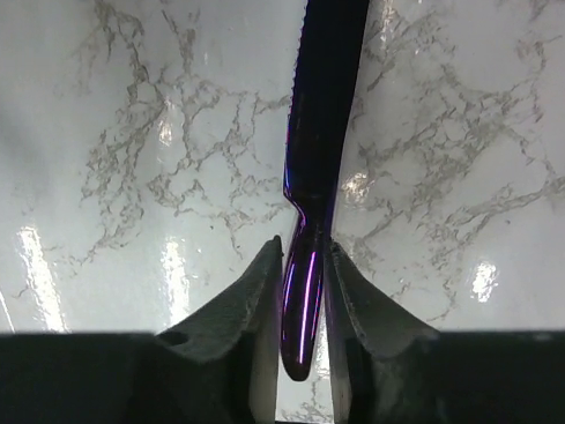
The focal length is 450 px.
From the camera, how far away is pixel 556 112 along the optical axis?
5.51 inches

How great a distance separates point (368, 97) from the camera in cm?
14.3

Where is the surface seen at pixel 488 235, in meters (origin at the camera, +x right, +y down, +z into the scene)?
(0.078, 0.009, 0.169)

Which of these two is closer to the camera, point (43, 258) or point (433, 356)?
point (433, 356)

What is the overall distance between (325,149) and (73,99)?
85 millimetres

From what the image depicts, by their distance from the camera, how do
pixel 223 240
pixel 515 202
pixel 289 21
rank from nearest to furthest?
pixel 289 21 → pixel 515 202 → pixel 223 240

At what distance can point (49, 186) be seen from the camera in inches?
6.76

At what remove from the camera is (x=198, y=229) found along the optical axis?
6.99 inches

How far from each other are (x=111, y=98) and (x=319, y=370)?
0.152 m

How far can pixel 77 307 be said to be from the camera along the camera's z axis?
0.679 feet

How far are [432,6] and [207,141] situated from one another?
8.4cm

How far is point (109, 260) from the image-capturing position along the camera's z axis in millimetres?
190

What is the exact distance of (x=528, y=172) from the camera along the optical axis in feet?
0.501

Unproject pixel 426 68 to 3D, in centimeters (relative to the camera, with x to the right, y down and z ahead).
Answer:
(4.5, -4.5, 13.6)

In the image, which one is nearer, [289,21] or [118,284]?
[289,21]

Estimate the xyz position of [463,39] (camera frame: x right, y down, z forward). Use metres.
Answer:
(0.055, -0.052, 0.130)

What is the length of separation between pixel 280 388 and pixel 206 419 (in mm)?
181

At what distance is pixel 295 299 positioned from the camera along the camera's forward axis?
18.7 cm

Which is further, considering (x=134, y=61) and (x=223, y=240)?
(x=223, y=240)

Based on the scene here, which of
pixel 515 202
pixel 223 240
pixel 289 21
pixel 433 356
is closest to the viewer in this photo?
pixel 433 356

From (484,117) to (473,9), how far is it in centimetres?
3.5

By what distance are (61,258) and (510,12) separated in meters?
0.187

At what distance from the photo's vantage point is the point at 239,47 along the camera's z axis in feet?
0.451
